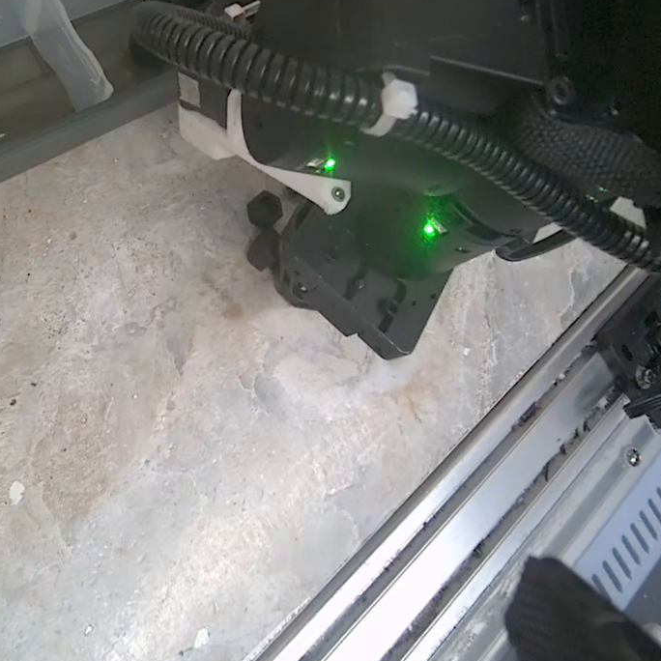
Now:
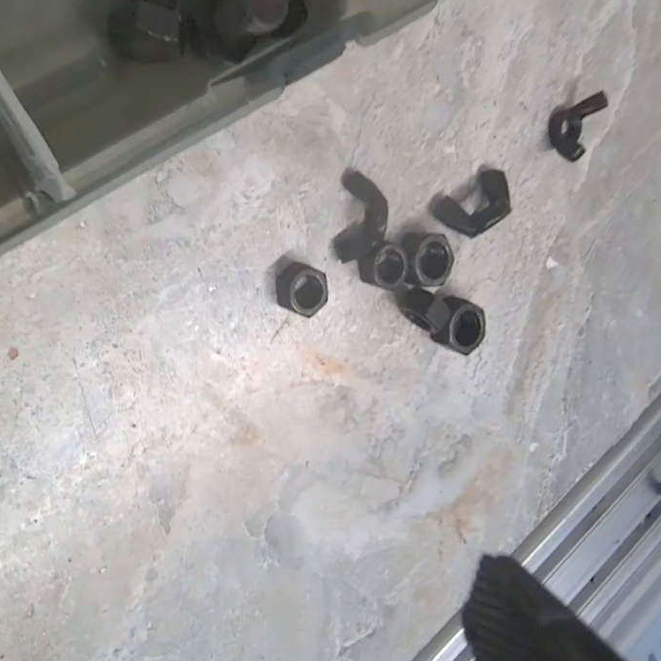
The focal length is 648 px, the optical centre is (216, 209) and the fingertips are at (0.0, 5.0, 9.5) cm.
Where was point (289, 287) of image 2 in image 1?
[257, 212]
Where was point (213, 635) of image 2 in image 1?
[220, 463]
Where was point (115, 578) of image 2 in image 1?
[144, 403]
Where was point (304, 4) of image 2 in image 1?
[243, 30]
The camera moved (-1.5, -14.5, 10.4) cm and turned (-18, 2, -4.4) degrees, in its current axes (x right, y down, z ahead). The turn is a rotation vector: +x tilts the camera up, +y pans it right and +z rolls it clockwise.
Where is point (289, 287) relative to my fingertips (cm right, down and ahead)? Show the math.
Same point in image 1: (257, 212)
Lens distortion: small
With the camera's turn undone = (257, 212) rotated by (18, -2, 4.4) degrees = (243, 5)
Shift in y = 5 - 287 = -282 px
Pixels from centre = 5 - 209 = -204 px
Depth = (focal length · move down - pixels from centre · move ahead) / shift = (648 · (-14.5) - (-204) · 10.4) / (-282) = (-9396 - (-2121.6)) / (-282) = -7274.4 / (-282) = 25.8 cm
Right of the camera ≈ 2.9 cm
Down from the camera ≈ 2.9 cm
From the fingertips = (right, down, depth) - fingertips = (2.9, 2.9, 25.8) - (0.0, 5.0, 9.5) = (2.9, -2.1, 16.3) cm
Would the fingertips close on that exact spot? no
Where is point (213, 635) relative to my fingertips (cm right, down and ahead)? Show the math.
Same point in image 1: (220, 463)
Lens distortion: small
With the camera's turn undone = (220, 463) rotated by (18, -2, 4.4) degrees = (187, 247)
Shift in y = 247 - 635 = -388 px
Pixels from centre = 247 - 209 = 38 px
Depth = (focal length · move down - pixels from centre · move ahead) / shift = (648 · (-14.5) - 38 · 10.4) / (-388) = (-9396 - 395.2) / (-388) = -9791.2 / (-388) = 25.2 cm
Right of the camera ≈ -0.1 cm
Down from the camera ≈ 15.4 cm
From the fingertips = (right, down, depth) - fingertips = (-0.1, 15.4, 25.2) - (0.0, 5.0, 9.5) = (-0.1, 10.4, 15.7) cm
Would the fingertips close on that exact spot? no
